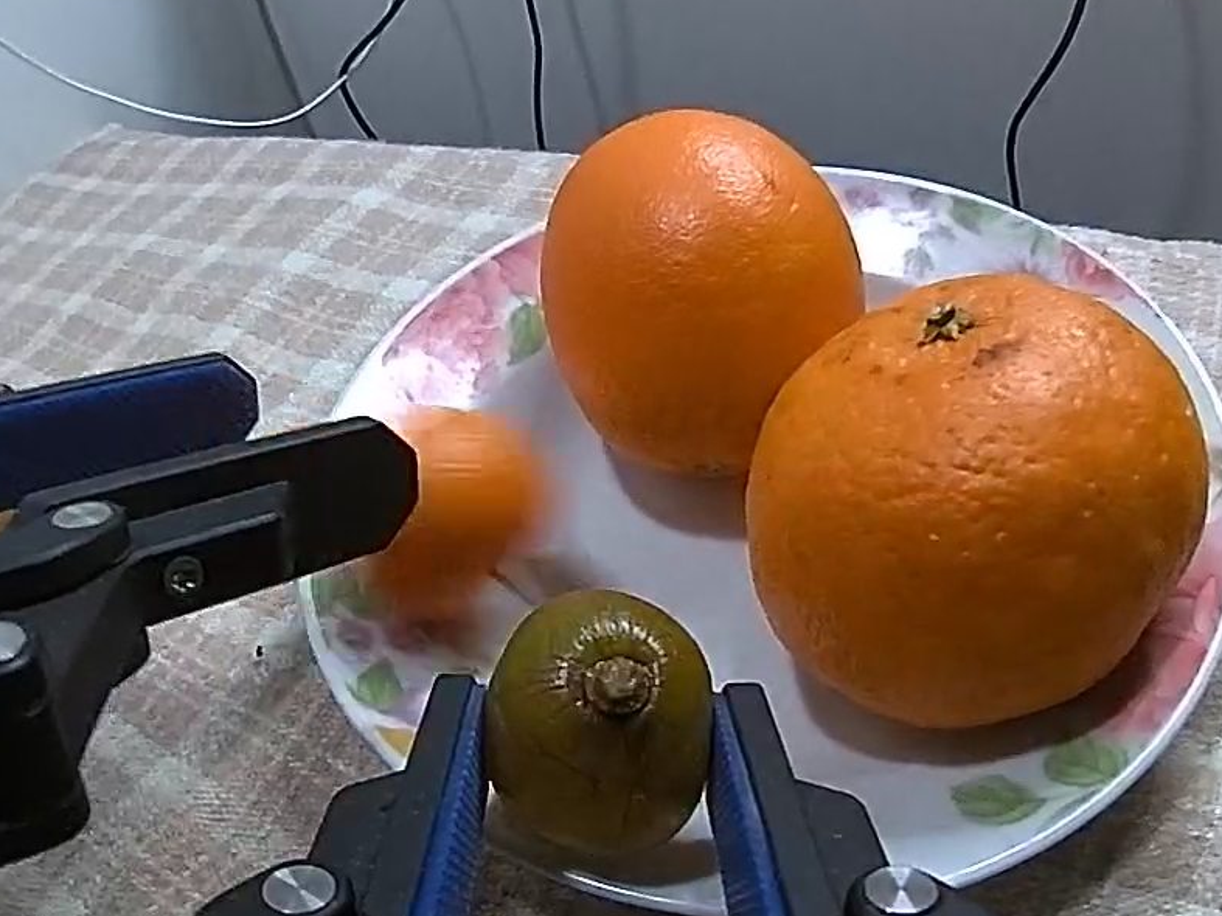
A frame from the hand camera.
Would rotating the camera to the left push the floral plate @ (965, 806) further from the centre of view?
yes
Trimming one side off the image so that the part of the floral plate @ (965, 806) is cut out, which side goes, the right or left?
right
